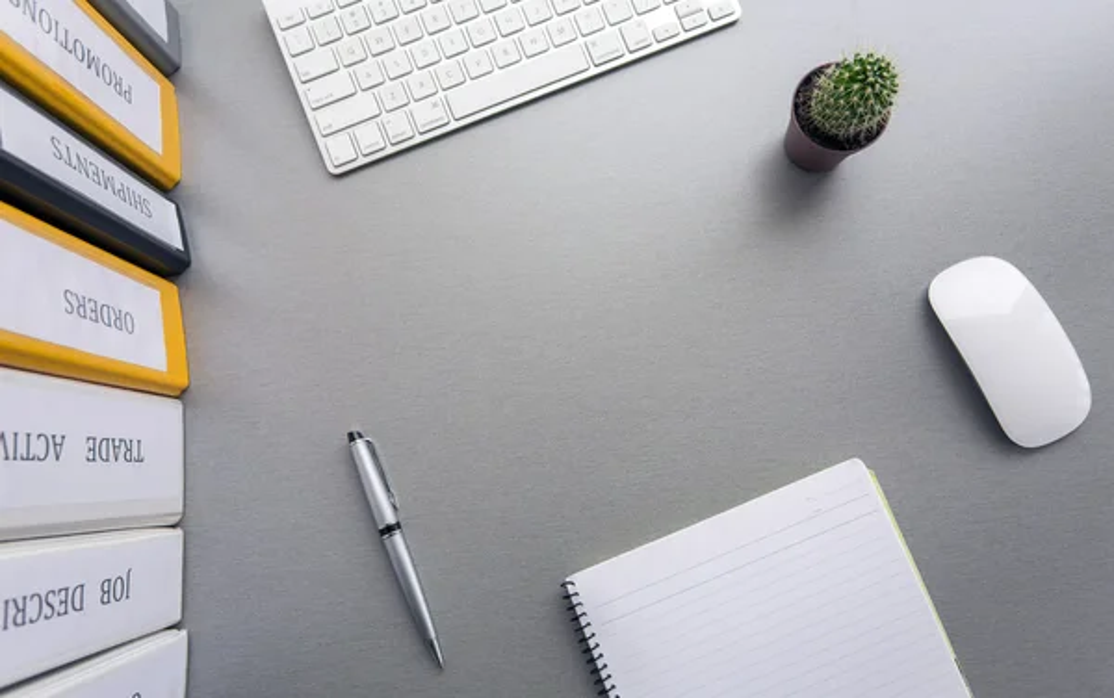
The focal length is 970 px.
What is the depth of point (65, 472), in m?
0.446
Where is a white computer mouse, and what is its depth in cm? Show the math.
Location: (1012, 349)
Opposite edges: (958, 264), (1066, 435)
Size in the image = √((1066 − 958)² + (435 − 264)²) = 202 px
True size ≈ 11.2 cm
Distance from the camera = focal length × true size / size in the image = 970 × 11.2 / 202 = 53.8 cm
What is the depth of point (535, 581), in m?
0.541
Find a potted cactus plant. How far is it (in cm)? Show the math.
Location: (840, 110)
Opposite edges: (793, 162), (888, 58)
Size in the image = √((888 − 793)² + (162 − 58)²) = 141 px
True size ≈ 7.6 cm
Distance from the camera = focal length × true size / size in the image = 970 × 7.6 / 141 = 52.3 cm
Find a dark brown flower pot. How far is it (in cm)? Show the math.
Location: (816, 143)
Opposite edges: (797, 84), (830, 169)
Size in the image = √((830 − 797)² + (169 − 84)²) = 91 px
True size ≈ 5.2 cm
Distance from the camera = focal length × true size / size in the image = 970 × 5.2 / 91 = 55.4 cm
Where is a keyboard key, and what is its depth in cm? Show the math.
Location: (517, 82)
Opposite edges: (450, 106), (583, 56)
Size in the image = √((583 − 450)² + (106 − 56)²) = 142 px
True size ≈ 8.5 cm
Distance from the camera = focal length × true size / size in the image = 970 × 8.5 / 142 = 58.1 cm
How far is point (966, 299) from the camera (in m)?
0.545
